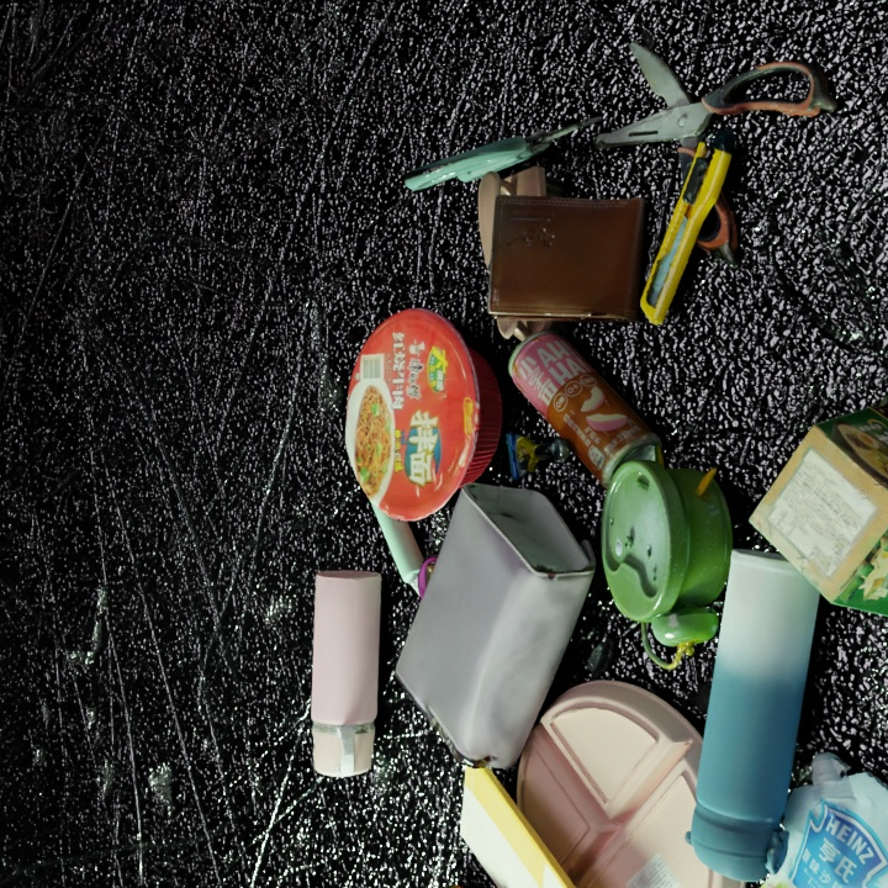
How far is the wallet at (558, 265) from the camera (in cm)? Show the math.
Edge pixels: (490, 260), (641, 259)
True size across the line of sight ~ 12.1 cm
Apparent size = sqrt((641 - 490)**2 + (260 - 259)**2) = 151 px
Focal length ~ 1130 px
Distance = focal length * true size / apparent size = 1130 * 12.1 / 151 = 90.5 cm
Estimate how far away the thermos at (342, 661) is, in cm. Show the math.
Edge pixels: (348, 570), (342, 778)
True size across the line of sight ~ 20.6 cm
Apparent size = sqrt((348 - 342)**2 + (778 - 570)**2) = 208 px
Distance = focal length * true size / apparent size = 1130 * 20.6 / 208 = 111.9 cm
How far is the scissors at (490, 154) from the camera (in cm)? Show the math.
Edge pixels: (404, 185), (601, 119)
True size across the line of sight ~ 17.6 cm
Apparent size = sqrt((601 - 404)**2 + (185 - 119)**2) = 208 px
Distance = focal length * true size / apparent size = 1130 * 17.6 / 208 = 95.6 cm
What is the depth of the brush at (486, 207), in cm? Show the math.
Edge pixels: (513, 173), (518, 340)
True size across the line of sight ~ 14.1 cm
Apparent size = sqrt((518 - 513)**2 + (340 - 173)**2) = 167 px
Distance = focal length * true size / apparent size = 1130 * 14.1 / 167 = 95.4 cm
